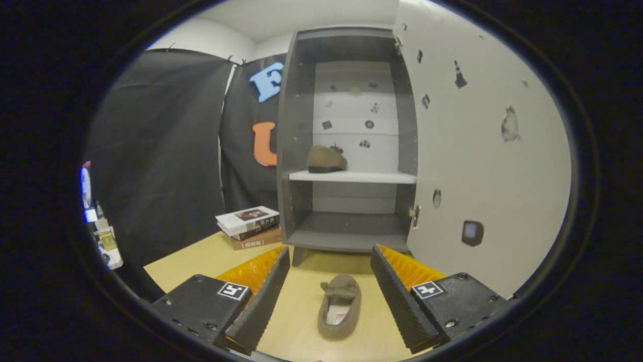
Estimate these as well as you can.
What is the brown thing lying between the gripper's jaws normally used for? Wearing on a foot
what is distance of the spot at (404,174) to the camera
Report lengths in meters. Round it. 0.47 meters
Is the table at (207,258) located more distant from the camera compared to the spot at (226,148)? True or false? False
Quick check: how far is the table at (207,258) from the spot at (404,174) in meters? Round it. 0.80 meters
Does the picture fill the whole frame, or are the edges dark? The edges are dark, with the scene showing inside a rounded fisheye view.
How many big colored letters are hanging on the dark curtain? There are two big letters on the curtain.
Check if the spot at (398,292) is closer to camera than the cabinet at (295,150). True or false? True
